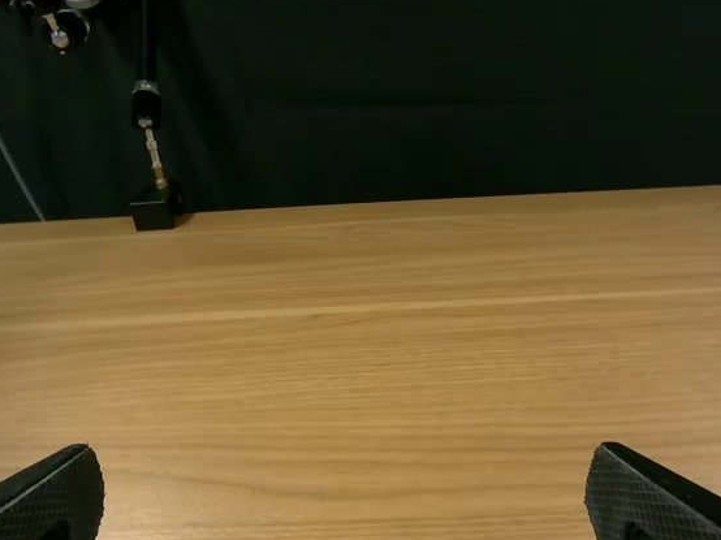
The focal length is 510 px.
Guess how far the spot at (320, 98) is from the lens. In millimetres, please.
658
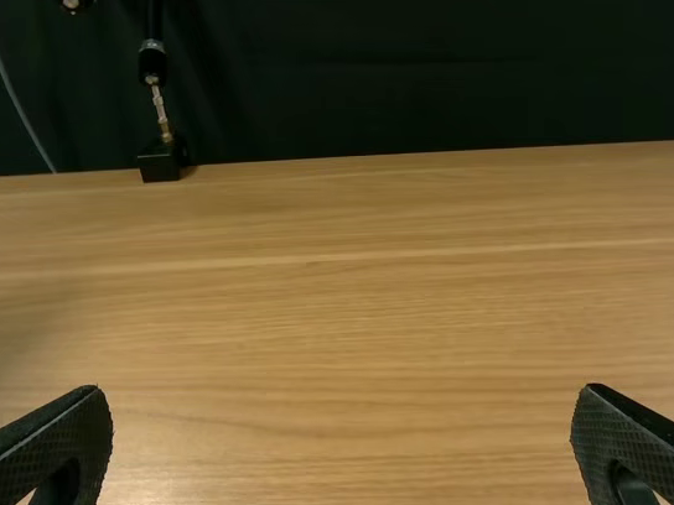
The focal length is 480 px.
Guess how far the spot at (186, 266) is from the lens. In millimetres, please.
420
